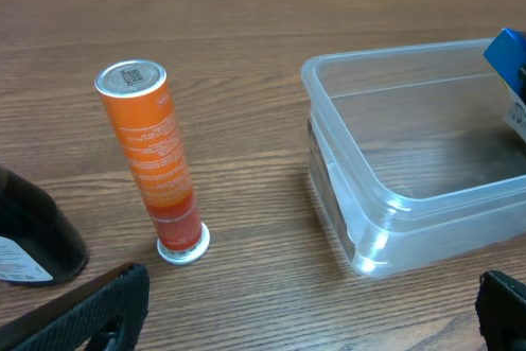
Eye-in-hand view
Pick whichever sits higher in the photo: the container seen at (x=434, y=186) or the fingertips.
In the photo, the container seen at (x=434, y=186) appears higher than the fingertips.

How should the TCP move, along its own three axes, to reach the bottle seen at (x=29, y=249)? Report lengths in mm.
The TCP reaches the bottle seen at (x=29, y=249) after a tool-frame translation of 149 mm left, 49 mm down and 70 mm forward.

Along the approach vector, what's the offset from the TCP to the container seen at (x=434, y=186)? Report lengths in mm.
Ignoring sideways offset, the container seen at (x=434, y=186) is ahead of the fingertips along the tool axis by 185 mm.

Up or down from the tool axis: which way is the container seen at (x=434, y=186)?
To aim directly at the container seen at (x=434, y=186), the end effector must shift, in its own frame, down.

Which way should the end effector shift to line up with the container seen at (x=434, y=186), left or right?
Relative to the end effector, the container seen at (x=434, y=186) falls on the right.

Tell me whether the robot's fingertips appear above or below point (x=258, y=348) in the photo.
In the photo, the robot's fingertips are above point (x=258, y=348).

